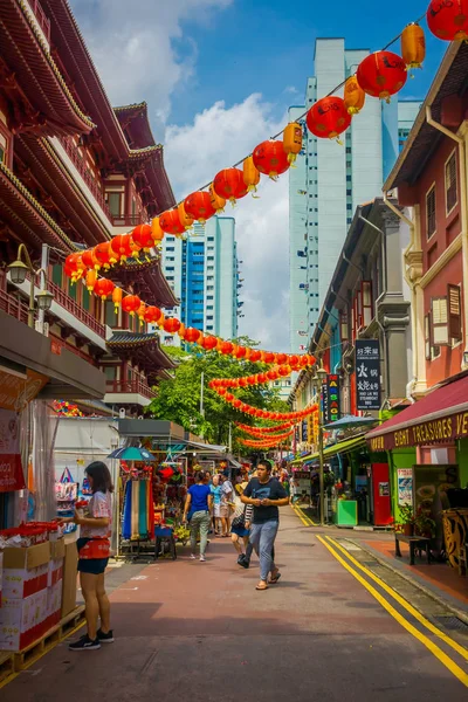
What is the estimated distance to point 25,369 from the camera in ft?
25.6

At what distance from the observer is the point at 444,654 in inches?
273

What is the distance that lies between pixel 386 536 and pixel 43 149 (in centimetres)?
1497

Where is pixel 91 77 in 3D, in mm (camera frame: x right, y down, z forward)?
(-5404, -10386, 27734)

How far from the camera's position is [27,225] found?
18.5 metres

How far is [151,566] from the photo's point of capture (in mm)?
13969

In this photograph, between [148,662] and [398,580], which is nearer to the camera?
[148,662]

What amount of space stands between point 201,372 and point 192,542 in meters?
31.8

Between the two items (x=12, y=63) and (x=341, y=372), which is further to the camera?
(x=341, y=372)

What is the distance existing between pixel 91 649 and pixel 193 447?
58.5 feet

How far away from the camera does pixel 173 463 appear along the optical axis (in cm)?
2156

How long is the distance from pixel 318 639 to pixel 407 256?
48.6 feet

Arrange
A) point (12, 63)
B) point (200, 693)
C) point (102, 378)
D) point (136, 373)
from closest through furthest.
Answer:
point (200, 693) < point (102, 378) < point (12, 63) < point (136, 373)

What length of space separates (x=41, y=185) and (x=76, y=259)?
33.5 feet

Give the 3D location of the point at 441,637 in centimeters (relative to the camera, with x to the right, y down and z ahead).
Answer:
(220, 303, 771)

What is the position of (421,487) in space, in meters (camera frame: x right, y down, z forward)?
(3.88, 2.82, 15.09)

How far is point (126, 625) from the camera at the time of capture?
838 centimetres

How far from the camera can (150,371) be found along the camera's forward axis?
4228 centimetres

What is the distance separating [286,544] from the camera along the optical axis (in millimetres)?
18484

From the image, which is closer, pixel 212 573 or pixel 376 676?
pixel 376 676

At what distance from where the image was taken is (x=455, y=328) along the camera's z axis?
16.7 m

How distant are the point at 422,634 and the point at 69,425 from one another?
963 centimetres

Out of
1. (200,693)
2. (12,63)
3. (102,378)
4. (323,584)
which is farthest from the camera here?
(12,63)
